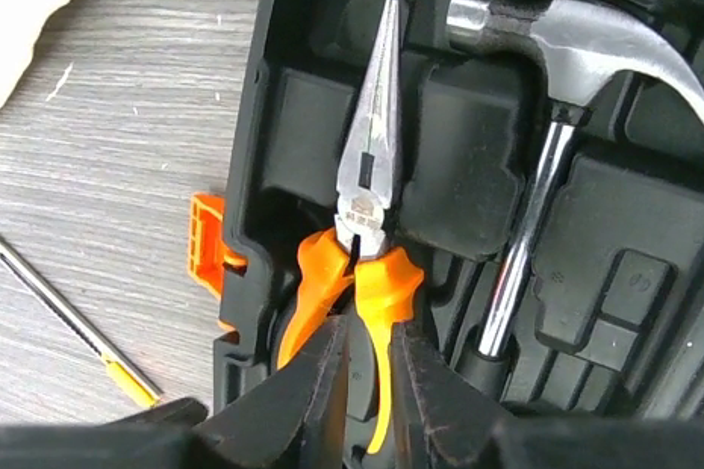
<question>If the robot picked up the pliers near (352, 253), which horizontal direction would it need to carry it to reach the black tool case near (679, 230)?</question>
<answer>Right</answer>
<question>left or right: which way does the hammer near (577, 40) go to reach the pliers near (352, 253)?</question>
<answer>Left</answer>
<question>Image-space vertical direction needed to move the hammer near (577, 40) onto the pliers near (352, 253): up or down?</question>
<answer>Down</answer>
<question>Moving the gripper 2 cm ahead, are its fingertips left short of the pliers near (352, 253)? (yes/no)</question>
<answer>Yes</answer>
